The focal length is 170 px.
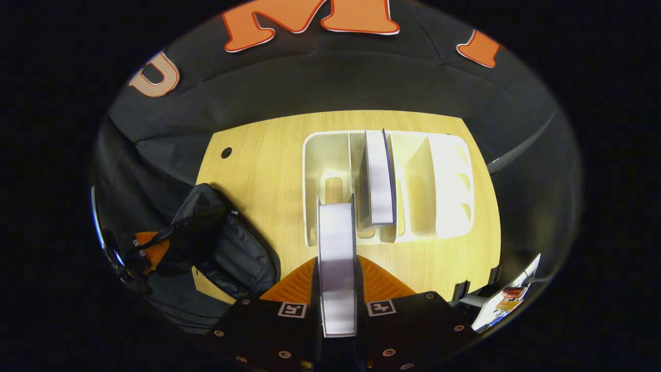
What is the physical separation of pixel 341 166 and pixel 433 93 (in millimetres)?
381

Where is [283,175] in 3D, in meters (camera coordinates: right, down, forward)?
(-0.143, -0.052, 0.478)

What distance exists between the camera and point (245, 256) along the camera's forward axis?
0.384 metres

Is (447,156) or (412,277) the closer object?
(447,156)

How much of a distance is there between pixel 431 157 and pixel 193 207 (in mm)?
674

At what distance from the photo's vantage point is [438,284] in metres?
0.323

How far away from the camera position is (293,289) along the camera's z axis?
88mm

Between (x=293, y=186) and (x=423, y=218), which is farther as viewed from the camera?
(x=293, y=186)

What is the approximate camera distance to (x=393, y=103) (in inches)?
17.26

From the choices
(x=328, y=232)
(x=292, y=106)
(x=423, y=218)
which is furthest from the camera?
(x=292, y=106)

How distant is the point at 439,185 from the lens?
0.266m

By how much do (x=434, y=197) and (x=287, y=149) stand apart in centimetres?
44.0

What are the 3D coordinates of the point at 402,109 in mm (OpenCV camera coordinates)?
(243, -320, 474)

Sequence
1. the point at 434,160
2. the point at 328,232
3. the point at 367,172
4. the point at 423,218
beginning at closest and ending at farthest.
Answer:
the point at 328,232 → the point at 367,172 → the point at 434,160 → the point at 423,218

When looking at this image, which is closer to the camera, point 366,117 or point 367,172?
point 367,172

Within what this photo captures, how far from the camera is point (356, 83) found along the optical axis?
0.349 m

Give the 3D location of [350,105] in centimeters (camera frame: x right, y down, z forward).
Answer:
(6.2, -31.5, 47.1)

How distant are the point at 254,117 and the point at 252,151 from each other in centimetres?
15.5

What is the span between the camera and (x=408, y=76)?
11.23 inches

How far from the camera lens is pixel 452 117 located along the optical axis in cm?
48.7

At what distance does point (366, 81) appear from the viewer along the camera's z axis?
1.101 ft

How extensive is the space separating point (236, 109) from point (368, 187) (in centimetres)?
52.8

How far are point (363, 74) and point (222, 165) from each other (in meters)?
0.573
